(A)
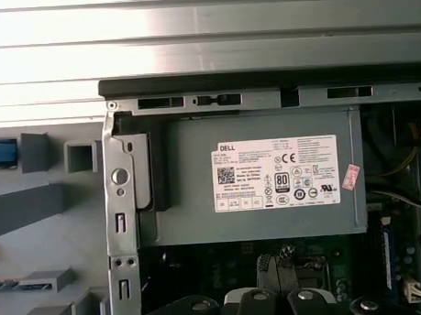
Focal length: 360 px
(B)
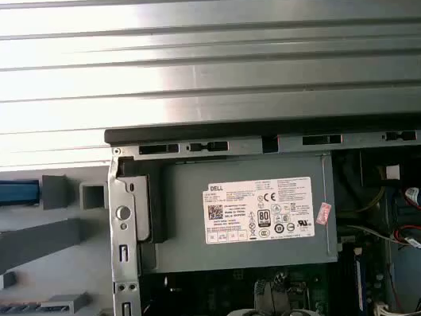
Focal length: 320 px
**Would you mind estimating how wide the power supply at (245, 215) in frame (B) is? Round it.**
roughly 3 inches

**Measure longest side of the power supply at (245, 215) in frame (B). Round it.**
roughly 4 inches

